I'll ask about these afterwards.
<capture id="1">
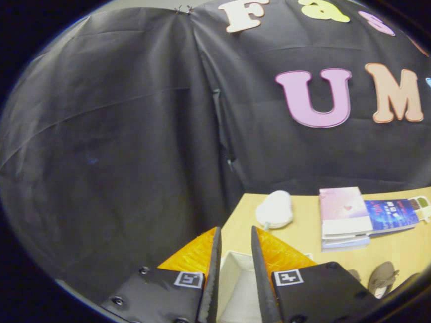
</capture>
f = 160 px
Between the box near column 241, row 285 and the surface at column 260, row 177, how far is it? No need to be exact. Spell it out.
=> sixty-six centimetres
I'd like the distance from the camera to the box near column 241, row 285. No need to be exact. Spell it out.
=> thirty-two centimetres
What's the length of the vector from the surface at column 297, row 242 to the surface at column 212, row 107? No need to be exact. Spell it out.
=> seventy-five centimetres
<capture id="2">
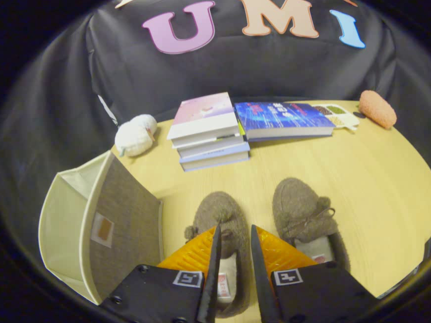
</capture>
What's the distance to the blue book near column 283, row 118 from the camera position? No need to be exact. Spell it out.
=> forty centimetres
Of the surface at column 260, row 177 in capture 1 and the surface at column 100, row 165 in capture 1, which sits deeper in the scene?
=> the surface at column 260, row 177 in capture 1
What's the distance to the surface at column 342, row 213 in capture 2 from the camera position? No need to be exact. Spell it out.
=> twenty-three centimetres
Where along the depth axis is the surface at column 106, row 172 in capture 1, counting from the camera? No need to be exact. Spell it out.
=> forty centimetres
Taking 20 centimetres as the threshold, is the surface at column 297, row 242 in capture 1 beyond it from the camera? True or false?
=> true
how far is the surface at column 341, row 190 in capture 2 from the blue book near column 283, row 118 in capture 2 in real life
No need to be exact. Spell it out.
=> twenty-seven centimetres
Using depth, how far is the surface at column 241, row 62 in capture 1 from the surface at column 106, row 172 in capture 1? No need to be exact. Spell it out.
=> seventy-six centimetres
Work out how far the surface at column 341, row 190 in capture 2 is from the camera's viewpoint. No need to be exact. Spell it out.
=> twenty-six centimetres
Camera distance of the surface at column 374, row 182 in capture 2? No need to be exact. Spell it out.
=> twenty-four centimetres
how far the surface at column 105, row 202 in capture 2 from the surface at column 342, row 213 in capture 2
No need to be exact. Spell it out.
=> forty centimetres
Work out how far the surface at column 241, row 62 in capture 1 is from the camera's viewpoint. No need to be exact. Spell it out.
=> sixty-four centimetres
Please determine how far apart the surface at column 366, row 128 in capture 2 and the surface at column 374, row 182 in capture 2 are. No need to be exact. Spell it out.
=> twenty-nine centimetres
